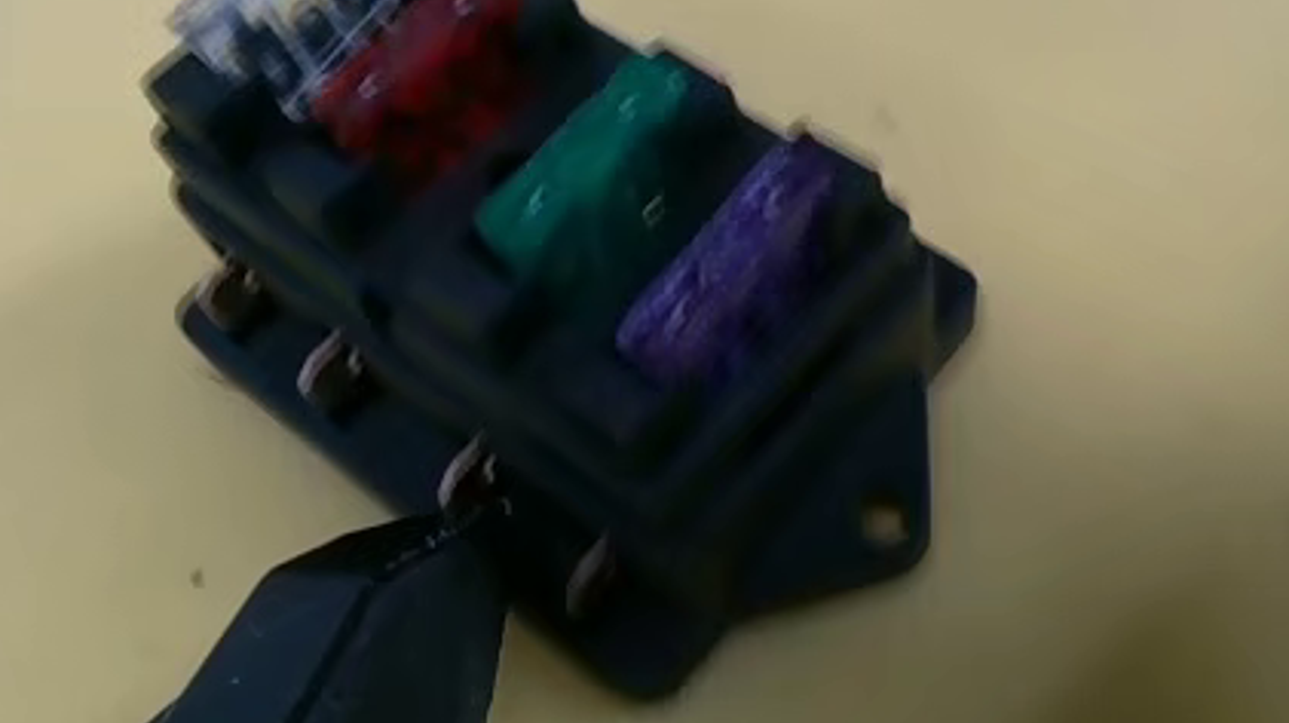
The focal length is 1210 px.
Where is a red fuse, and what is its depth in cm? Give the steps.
Pixel: (433, 87)
Endpoints: (359, 156), (519, 4)
Size in pixels = √((519 − 359)² + (156 − 4)²) = 221 px
Real size ≈ 2.1 cm
Distance from the camera = focal length × real size / size in pixels = 1210 × 2.1 / 221 = 11.5 cm
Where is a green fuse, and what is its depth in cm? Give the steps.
Pixel: (583, 225)
Endpoints: (557, 128), (671, 243)
Size in pixels = √((671 − 557)² + (243 − 128)²) = 162 px
Real size ≈ 1.3 cm
Distance from the camera = focal length × real size / size in pixels = 1210 × 1.3 / 162 = 9.7 cm
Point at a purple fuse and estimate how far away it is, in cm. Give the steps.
Pixel: (699, 320)
Endpoints: (650, 375), (835, 166)
Size in pixels = √((835 − 650)² + (375 − 166)²) = 279 px
Real size ≈ 2.2 cm
Distance from the camera = focal length × real size / size in pixels = 1210 × 2.2 / 279 = 9.5 cm
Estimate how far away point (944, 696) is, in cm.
10.6
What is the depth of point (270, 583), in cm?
7.5
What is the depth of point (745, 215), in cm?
9.3
